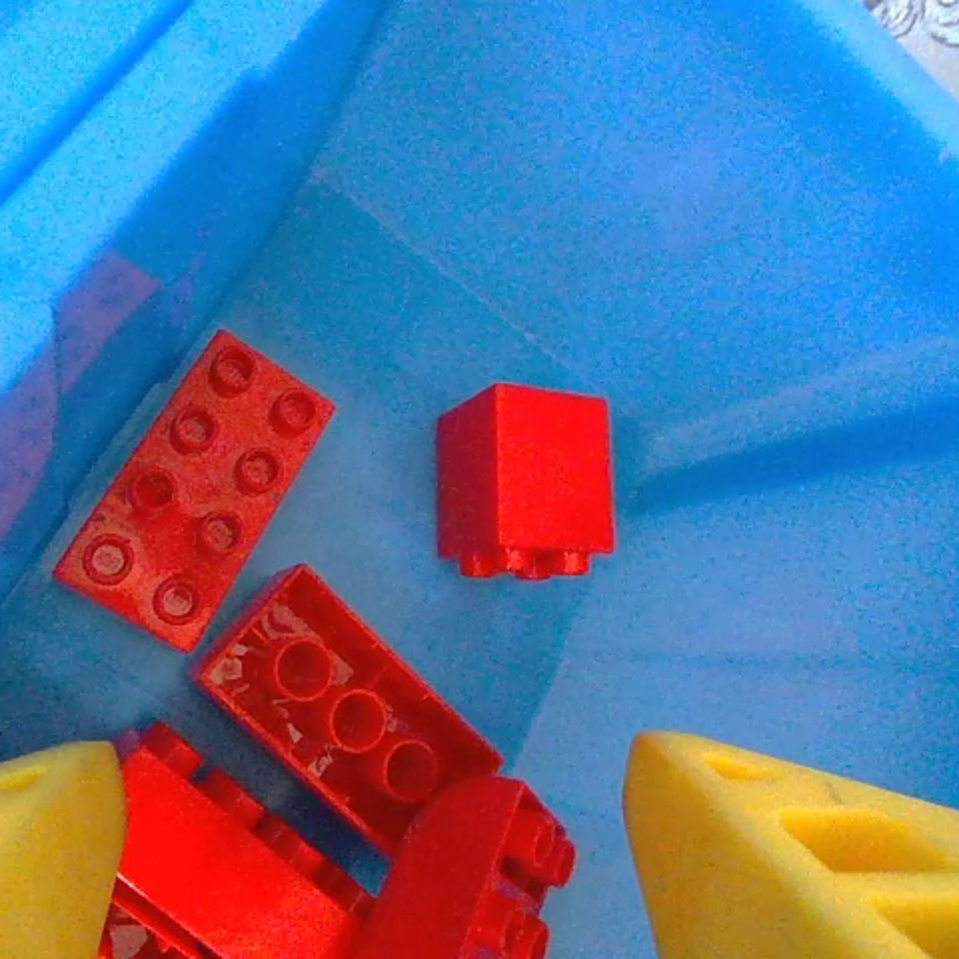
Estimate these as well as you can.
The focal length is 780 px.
For a two-finger grasp, how wide is the red brick near <524, 482>, in metres? 0.044
distance the blue tray near <684, 180> and the red brick near <524, 482>
Give it in metres. 0.072
